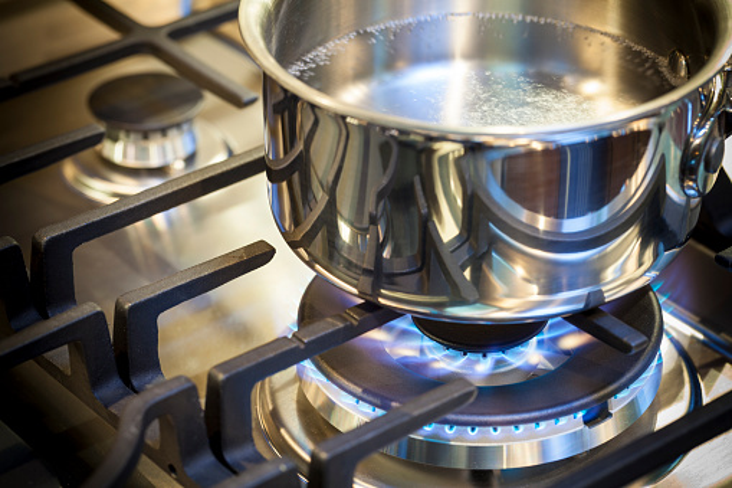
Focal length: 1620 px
1. longest dimension the burner ring at (501, 399)
1. 0.057 m
2. 0.118 m
2
2. longest dimension the gas burner at (511, 395)
1. 0.106 m
2. 0.151 m
2
3. longest dimension the black burner cap at (478, 334)
1. 0.089 m
2. 0.011 m
3. 0.045 m
4. 0.022 m
3
4. longest dimension the boiling water in pot at (485, 71)
1. 0.147 m
2. 0.083 m
1
5. If I'm looking through this camera, how far away is the gas burner at (511, 395)?
1. 0.874 m
2. 0.568 m
3. 1.342 m
2
6. Do you think the pot handle bracket at (709, 137) or the boiling water in pot at (485, 71) is closer to the camera?
1. the boiling water in pot
2. the pot handle bracket
2
7. Give the depth of the black burner cap at (478, 334) relative to the camera.
1. 1.098 m
2. 0.583 m
2
